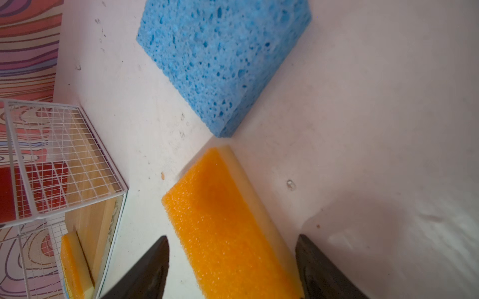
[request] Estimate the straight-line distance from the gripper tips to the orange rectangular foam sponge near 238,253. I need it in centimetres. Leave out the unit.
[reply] 0.7
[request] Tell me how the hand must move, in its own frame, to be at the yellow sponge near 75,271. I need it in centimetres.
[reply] left 27.3; down 23.0; forward 11.6
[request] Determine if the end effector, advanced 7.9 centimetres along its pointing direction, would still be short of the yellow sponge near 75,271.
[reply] Yep.
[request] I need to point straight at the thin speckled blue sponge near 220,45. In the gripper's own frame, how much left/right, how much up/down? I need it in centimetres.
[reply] left 0.4; up 9.4
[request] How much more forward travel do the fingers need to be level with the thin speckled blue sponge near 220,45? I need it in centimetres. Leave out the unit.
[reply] 4.9
